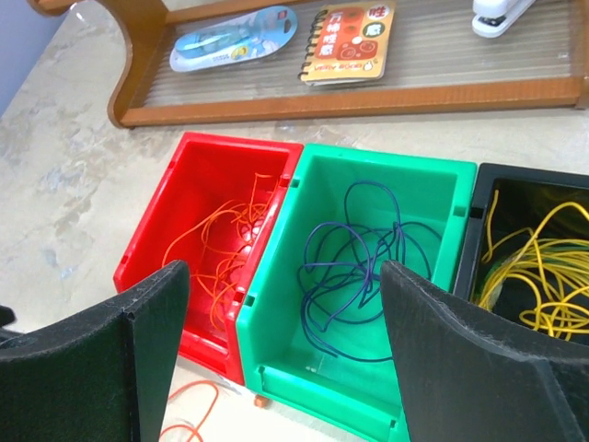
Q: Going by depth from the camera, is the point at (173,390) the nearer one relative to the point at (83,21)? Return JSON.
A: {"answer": true}
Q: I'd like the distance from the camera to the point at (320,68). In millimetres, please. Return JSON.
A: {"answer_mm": 397}
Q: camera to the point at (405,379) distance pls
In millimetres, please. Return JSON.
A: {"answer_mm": 120}
